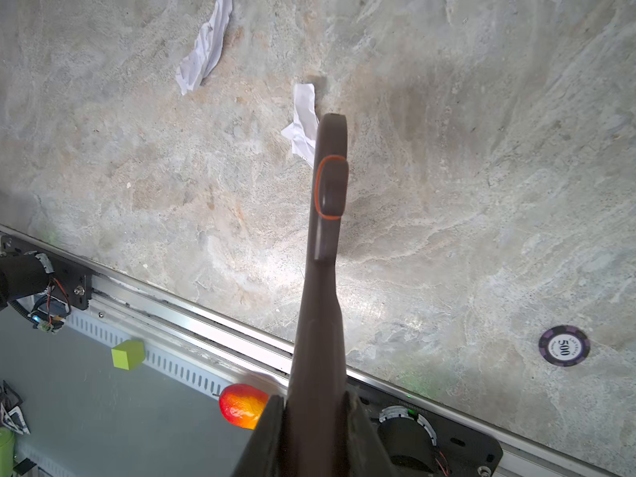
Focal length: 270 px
**Question:** For this image, determine the depth of the spot at pixel [451, 260].
**Answer:** 286 mm

**Question:** How far back from the lens is the spot at pixel [375, 113]?
**Answer:** 287 mm

**Question:** Estimate the distance between the camera and the spot at pixel [541, 276].
**Answer:** 268 mm

**Question:** I need the actual distance from the spot at pixel [548, 22] to the spot at pixel [451, 260], not the on-screen one.
**Answer:** 201 mm

**Question:** Please determine how far apart the spot at pixel [375, 113] and the spot at pixel [241, 348] are.
**Answer:** 321 mm

**Question:** Range to the spot at pixel [52, 446]?
**Answer:** 513 mm

**Question:** Work out how far the spot at pixel [241, 348] is from the camera's viewpoint.
**Answer:** 363 mm

